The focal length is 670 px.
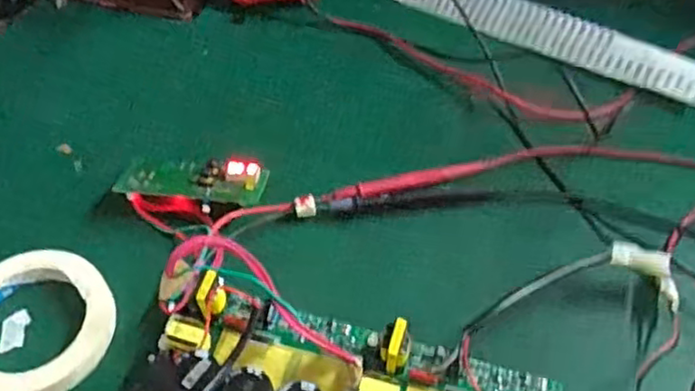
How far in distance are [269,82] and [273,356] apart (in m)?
0.28

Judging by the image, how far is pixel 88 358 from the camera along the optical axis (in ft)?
1.33

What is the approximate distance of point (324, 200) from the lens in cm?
48.7

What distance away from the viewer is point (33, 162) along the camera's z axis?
0.51 m

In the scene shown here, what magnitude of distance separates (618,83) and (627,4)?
0.381ft

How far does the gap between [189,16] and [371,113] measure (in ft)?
0.65

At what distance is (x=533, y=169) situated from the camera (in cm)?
50.2

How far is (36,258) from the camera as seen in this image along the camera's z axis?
0.44 meters

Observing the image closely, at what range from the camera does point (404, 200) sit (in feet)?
1.60

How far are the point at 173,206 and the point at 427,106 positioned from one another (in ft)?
0.74

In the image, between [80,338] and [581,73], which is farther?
[581,73]

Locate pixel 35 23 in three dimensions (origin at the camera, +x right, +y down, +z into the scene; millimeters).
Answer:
(-287, -158, 608)

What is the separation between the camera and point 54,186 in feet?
1.66

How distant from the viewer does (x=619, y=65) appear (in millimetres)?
564

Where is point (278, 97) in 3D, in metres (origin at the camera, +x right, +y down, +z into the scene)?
(-0.062, -0.087, 0.598)

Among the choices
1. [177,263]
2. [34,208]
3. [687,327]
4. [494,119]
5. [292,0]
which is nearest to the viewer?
[177,263]

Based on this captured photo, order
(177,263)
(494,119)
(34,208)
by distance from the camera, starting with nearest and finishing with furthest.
(177,263), (34,208), (494,119)

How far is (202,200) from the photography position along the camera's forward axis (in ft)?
1.55

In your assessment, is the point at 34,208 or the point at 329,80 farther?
the point at 329,80

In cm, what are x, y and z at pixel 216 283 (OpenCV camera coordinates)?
(-8.3, 5.6, 41.5)

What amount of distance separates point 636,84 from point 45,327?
0.48m

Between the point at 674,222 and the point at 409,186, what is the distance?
0.594 ft

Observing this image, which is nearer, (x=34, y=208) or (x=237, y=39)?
(x=34, y=208)
